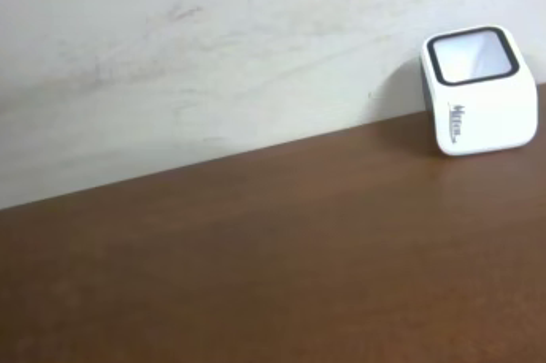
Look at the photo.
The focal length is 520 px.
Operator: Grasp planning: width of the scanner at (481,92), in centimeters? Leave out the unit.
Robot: 9.2
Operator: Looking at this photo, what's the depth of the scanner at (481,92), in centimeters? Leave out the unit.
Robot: 46.8
